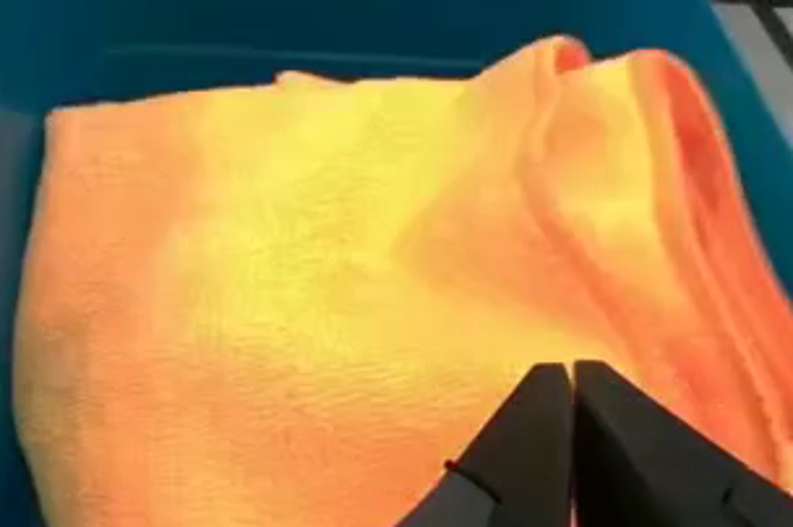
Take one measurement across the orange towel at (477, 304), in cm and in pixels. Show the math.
True size ≈ 16.6 cm
Edge pixels: (18, 308), (788, 302)
Size in pixels = √((788 − 18)² + (308 − 302)²) = 770 px
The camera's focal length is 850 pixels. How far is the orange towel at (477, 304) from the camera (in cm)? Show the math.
Distance from the camera = focal length × true size ÷ size in pixels = 850 × 16.6 ÷ 770 = 18.3 cm
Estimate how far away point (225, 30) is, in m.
0.263
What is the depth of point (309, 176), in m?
0.200
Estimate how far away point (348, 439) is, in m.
0.159
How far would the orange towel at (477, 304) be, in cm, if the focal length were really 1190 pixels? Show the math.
Distance from the camera = focal length × true size ÷ size in pixels = 1190 × 16.6 ÷ 770 = 25.7 cm
